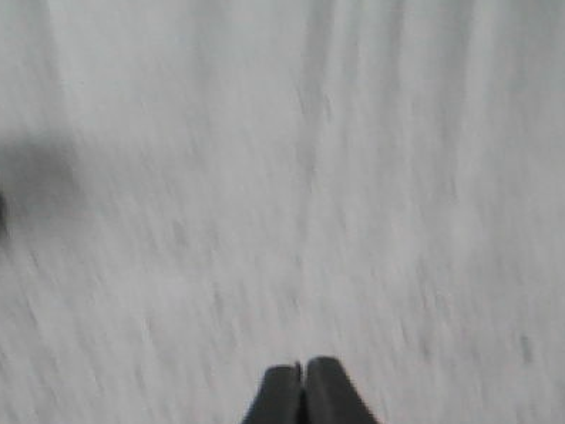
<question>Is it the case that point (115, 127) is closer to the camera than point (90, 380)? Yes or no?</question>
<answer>no</answer>
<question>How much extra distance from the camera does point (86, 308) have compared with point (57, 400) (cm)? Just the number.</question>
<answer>3.4</answer>
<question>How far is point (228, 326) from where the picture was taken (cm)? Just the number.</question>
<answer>22.3</answer>
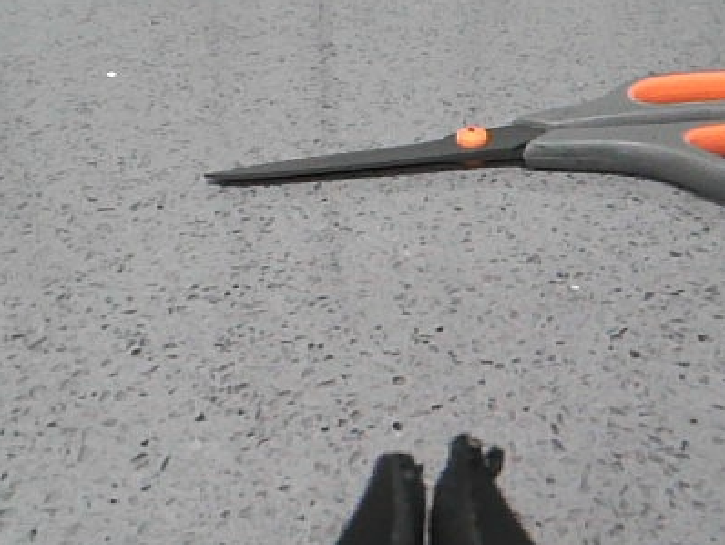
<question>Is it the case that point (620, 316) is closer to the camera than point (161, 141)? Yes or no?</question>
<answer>yes</answer>
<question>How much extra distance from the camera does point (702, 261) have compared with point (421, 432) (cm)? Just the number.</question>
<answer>4.4</answer>
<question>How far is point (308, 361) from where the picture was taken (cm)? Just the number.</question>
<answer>20.6</answer>
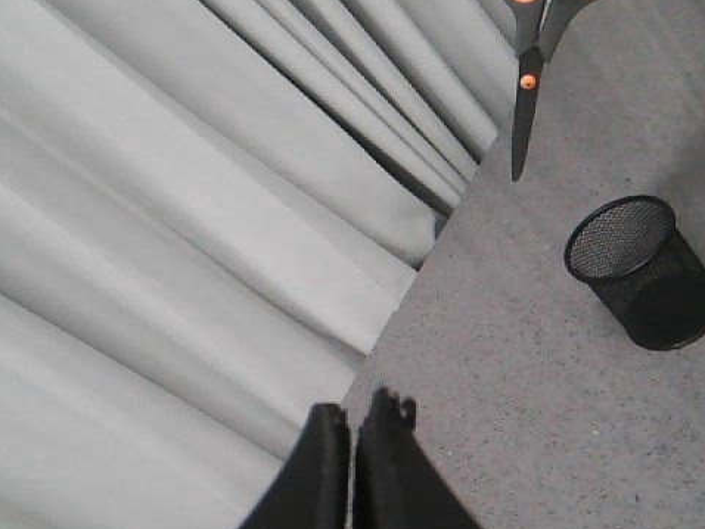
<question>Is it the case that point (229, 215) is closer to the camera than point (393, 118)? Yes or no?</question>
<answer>yes</answer>
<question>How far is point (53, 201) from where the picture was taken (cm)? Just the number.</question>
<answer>64.9</answer>
